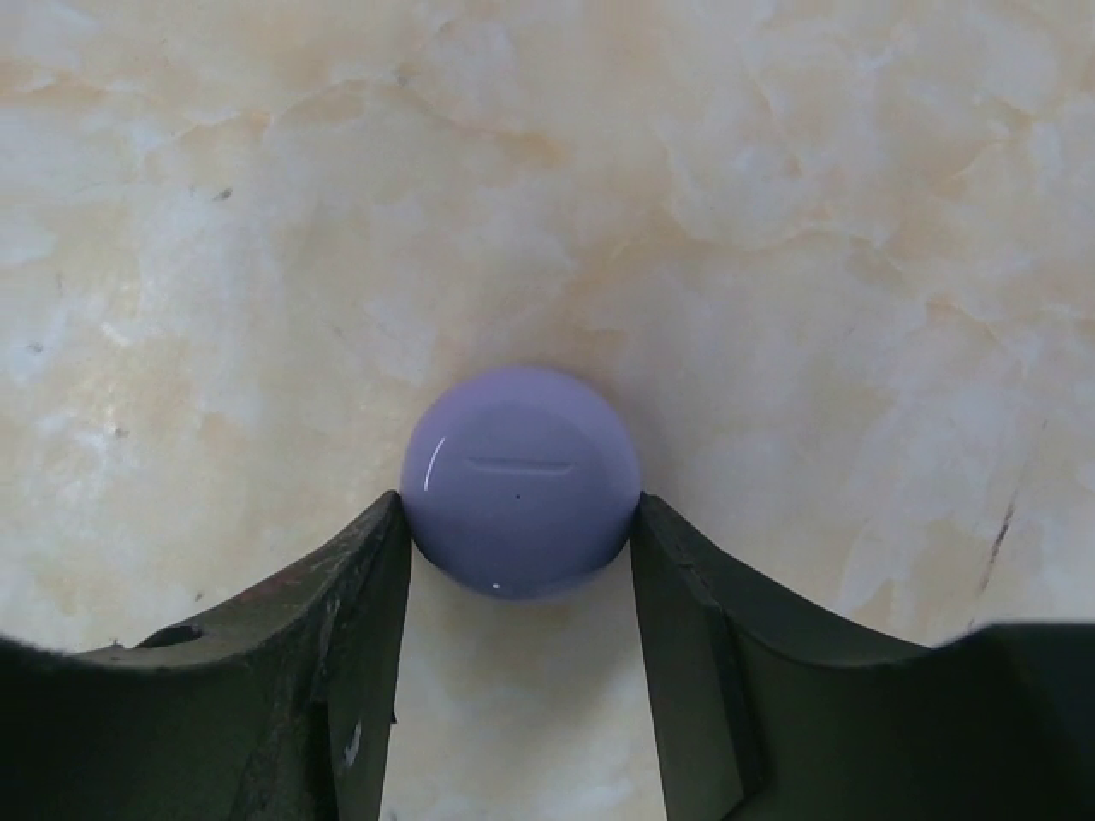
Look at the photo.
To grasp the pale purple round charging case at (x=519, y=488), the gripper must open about 0.046 meters.
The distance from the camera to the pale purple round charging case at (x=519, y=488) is 0.128 meters.
